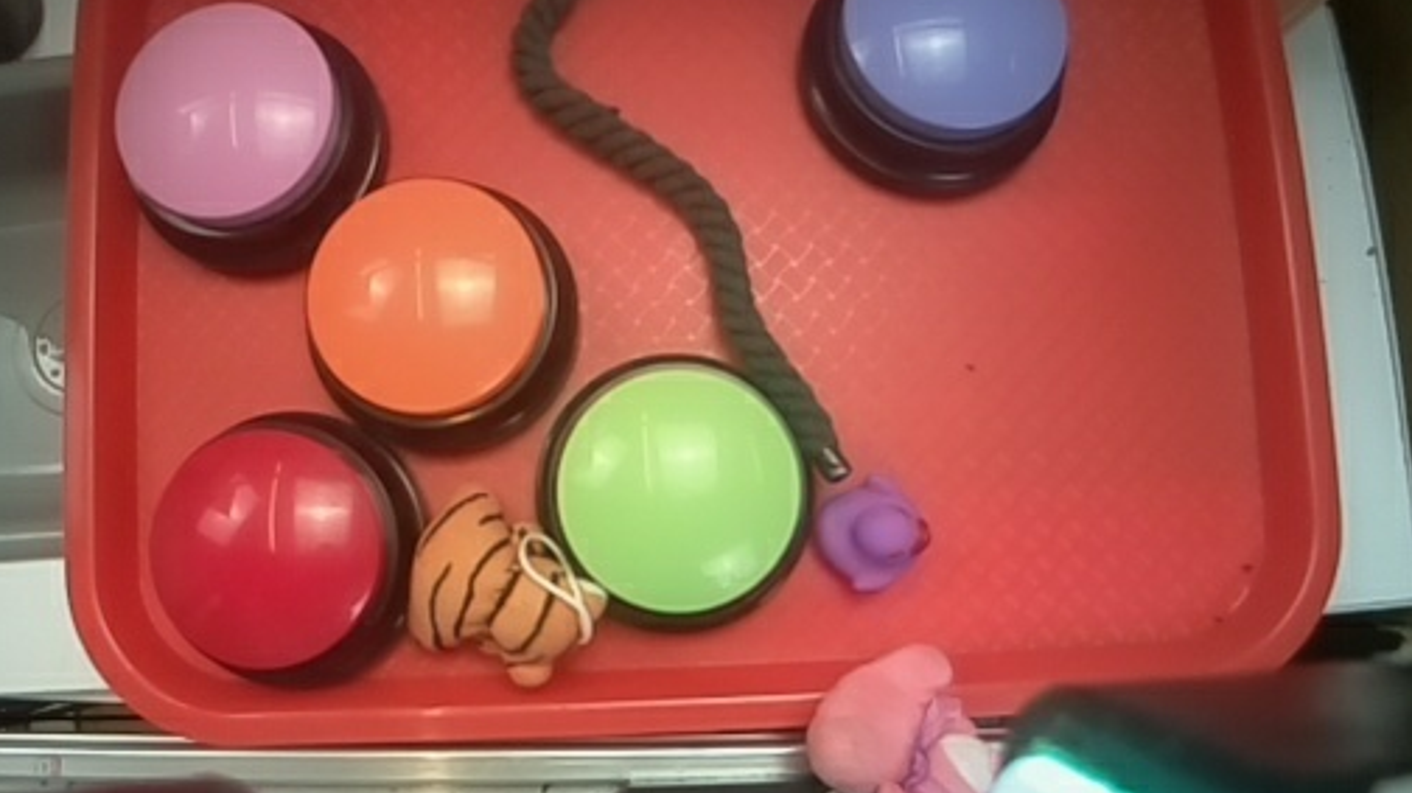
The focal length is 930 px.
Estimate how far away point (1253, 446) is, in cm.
30.3
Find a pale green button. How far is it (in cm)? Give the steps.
Pixel: (679, 486)
Opposite edges: (622, 378), (734, 601)
Span in pixels = sqrt((734 - 622)^2 + (601 - 378)^2) = 250 px
Actual span ≈ 7.4 cm
Distance from the camera = focal length * actual span / span in pixels = 930 * 7.4 / 250 = 27.5 cm
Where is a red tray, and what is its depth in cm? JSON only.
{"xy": [1122, 382], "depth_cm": 30.3}
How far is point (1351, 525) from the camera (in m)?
0.303
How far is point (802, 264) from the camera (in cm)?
30.3
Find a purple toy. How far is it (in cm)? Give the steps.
Pixel: (872, 533)
Opposite edges: (832, 495), (907, 571)
Span in pixels = sqrt((907 - 832)^2 + (571 - 495)^2) = 107 px
Actual span ≈ 3.3 cm
Distance from the camera = focal length * actual span / span in pixels = 930 * 3.3 / 107 = 28.7 cm
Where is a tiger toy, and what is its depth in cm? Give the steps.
Pixel: (500, 592)
Opposite edges: (418, 545), (570, 649)
Span in pixels = sqrt((570 - 418)^2 + (649 - 545)^2) = 184 px
Actual span ≈ 5.7 cm
Distance from the camera = focal length * actual span / span in pixels = 930 * 5.7 / 184 = 28.8 cm
